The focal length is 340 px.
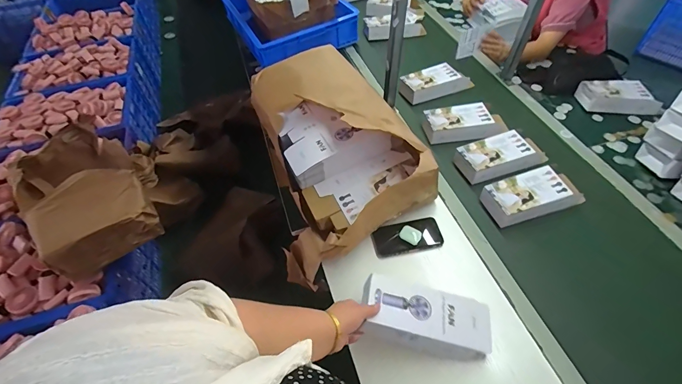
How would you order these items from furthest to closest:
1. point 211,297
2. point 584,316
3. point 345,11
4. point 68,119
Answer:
1. point 68,119
2. point 345,11
3. point 584,316
4. point 211,297

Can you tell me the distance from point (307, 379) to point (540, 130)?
0.966 m

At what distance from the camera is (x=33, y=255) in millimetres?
1065

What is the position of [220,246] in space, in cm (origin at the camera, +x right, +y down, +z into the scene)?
(-50.9, 23.1, 143.8)

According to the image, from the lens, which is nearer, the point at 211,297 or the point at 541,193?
the point at 211,297

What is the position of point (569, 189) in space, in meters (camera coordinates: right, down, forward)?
(0.547, -0.006, 0.812)

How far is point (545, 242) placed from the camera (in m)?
0.776

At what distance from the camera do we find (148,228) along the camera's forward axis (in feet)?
3.568

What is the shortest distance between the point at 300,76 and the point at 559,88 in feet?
2.633

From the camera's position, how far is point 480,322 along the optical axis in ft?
2.168

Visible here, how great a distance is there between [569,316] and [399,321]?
0.367m

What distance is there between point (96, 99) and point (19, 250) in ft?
2.514

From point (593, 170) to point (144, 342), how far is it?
1043mm

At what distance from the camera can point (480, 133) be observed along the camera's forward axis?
0.932 meters

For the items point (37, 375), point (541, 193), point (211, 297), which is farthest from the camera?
point (541, 193)

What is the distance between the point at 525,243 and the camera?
78.5 cm

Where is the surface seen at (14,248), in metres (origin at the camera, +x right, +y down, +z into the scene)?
(-1.060, 0.183, 1.102)

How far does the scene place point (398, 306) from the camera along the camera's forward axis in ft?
2.075

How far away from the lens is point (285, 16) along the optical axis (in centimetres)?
122.8

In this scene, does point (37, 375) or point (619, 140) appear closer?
point (37, 375)

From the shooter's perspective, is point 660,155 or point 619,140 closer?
point 660,155

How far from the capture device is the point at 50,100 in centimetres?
149.7

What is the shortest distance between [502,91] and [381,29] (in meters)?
0.507
